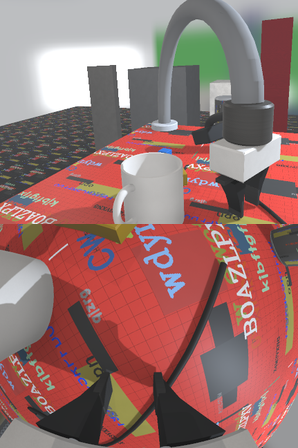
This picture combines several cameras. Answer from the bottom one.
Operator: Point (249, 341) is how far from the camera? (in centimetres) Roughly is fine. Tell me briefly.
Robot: The depth is 10 cm.
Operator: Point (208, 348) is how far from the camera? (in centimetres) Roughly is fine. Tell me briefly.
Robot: The depth is 10 cm.
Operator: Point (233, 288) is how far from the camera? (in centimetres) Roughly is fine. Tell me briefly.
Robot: The depth is 9 cm.
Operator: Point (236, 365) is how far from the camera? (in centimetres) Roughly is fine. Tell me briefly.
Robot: The depth is 11 cm.
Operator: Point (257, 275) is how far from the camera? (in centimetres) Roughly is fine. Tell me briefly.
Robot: The depth is 8 cm.
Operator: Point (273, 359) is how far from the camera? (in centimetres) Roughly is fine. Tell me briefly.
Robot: The depth is 11 cm.
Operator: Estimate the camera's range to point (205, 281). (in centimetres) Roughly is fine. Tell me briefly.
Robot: Its depth is about 9 cm.
